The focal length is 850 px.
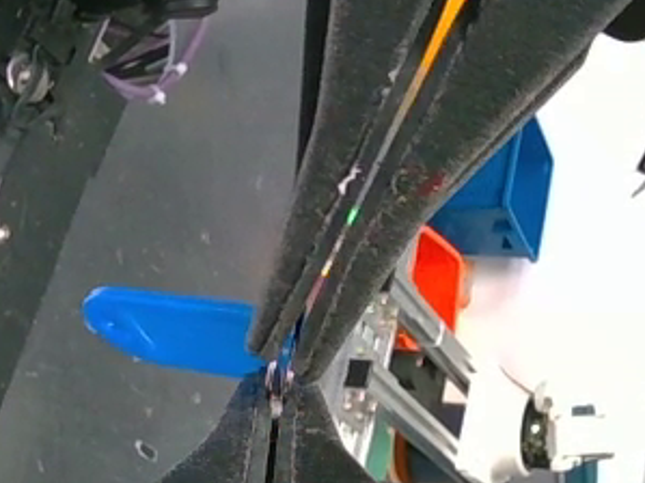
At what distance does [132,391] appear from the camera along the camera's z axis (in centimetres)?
59.9

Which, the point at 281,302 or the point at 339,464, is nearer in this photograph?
the point at 339,464

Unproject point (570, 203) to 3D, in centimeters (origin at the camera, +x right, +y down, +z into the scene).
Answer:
(76.4, -11.4, 261.5)

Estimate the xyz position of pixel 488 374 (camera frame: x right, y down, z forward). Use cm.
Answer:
(21.4, 17.2, 108.6)

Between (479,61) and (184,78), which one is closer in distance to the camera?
(479,61)

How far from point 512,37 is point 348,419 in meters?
0.779

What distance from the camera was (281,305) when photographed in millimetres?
121

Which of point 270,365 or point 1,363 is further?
point 1,363

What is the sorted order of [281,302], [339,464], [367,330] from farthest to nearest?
[367,330], [281,302], [339,464]

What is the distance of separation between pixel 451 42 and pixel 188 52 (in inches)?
23.02

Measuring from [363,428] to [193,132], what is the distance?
372 millimetres

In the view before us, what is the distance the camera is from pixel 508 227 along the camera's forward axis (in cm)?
241.4

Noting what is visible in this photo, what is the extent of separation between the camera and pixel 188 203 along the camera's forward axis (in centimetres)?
65.8

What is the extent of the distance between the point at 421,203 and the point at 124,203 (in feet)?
1.676

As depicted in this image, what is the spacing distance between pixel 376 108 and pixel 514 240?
7.922ft

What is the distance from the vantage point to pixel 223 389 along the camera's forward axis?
0.689 metres

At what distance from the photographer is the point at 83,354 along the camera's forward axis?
0.559 metres

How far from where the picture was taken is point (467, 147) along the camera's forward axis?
0.344 feet

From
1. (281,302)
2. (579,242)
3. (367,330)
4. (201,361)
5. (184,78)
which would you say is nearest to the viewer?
(281,302)

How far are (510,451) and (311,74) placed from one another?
974 millimetres

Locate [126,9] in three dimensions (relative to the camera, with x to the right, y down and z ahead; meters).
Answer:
(-0.128, -0.151, 0.559)

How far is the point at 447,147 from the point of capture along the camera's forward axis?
105 millimetres

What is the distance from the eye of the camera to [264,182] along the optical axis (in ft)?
2.450
